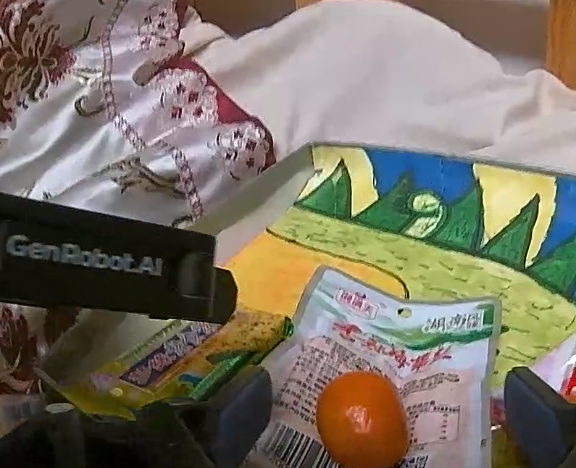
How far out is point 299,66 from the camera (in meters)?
0.447

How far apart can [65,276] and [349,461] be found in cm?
10.9

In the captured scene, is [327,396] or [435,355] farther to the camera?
[435,355]

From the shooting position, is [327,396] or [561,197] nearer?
[327,396]

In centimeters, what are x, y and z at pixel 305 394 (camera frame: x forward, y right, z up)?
(19.2, 0.5, -5.8)

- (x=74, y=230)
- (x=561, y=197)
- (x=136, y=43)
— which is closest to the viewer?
(x=74, y=230)

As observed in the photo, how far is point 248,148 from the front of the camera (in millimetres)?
390

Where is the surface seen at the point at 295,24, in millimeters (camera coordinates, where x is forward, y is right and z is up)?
(461, 1, 186)

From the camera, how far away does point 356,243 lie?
327 millimetres

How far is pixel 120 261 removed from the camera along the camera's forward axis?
0.350 ft

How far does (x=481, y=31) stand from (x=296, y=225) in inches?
10.34

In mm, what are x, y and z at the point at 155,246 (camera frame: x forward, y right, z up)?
(111, -28, -2)

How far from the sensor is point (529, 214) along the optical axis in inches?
11.87

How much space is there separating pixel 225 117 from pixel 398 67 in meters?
0.151

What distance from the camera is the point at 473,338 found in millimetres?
228

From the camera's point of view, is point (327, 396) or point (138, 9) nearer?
point (327, 396)

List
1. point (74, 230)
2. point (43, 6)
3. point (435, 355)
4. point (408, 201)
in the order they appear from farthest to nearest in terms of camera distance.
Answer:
1. point (43, 6)
2. point (408, 201)
3. point (435, 355)
4. point (74, 230)

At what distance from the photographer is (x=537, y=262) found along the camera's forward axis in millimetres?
277

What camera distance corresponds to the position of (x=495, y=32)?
1.450ft

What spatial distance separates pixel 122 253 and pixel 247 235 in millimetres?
241

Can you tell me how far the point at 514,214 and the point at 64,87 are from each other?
0.380m

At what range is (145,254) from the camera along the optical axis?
0.360 feet

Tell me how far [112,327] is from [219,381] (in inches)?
3.35
